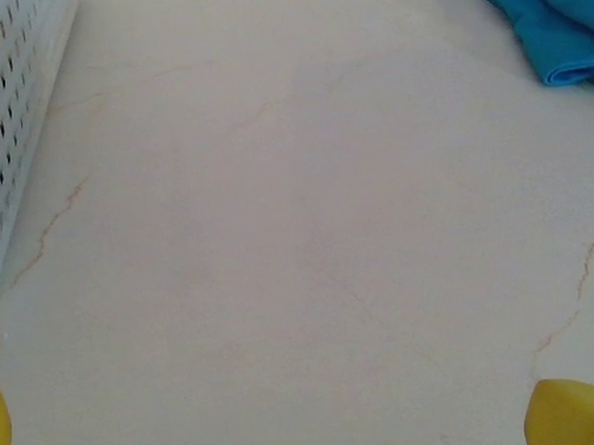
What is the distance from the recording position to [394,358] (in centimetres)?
17.0

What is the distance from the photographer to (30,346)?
6.85 inches

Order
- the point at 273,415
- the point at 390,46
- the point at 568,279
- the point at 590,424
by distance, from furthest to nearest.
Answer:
the point at 390,46, the point at 568,279, the point at 273,415, the point at 590,424

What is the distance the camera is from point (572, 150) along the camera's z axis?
0.756 feet

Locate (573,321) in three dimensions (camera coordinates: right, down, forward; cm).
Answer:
(9.1, 3.3, 17.7)

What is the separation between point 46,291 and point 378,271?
0.408 ft

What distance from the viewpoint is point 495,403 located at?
160 mm

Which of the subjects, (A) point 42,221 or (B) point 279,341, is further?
(A) point 42,221

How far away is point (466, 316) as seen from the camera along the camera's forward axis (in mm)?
179

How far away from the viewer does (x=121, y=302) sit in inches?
7.30

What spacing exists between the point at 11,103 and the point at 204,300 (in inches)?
4.13

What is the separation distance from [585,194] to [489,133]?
4.8 cm

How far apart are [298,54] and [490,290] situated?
169 mm

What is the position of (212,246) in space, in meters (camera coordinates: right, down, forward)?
(-0.033, 0.010, 0.201)

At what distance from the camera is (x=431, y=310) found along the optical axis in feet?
0.595

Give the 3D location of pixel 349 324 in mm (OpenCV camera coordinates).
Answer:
(18, 35, 178)

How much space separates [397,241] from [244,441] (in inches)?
3.62

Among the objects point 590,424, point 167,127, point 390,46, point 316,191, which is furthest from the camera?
point 390,46

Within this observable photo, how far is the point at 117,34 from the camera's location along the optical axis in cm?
30.9

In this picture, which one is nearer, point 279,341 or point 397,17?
point 279,341

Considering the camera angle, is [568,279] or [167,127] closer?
[568,279]

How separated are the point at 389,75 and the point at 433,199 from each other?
0.088 meters

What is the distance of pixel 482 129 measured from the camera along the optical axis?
24.1cm
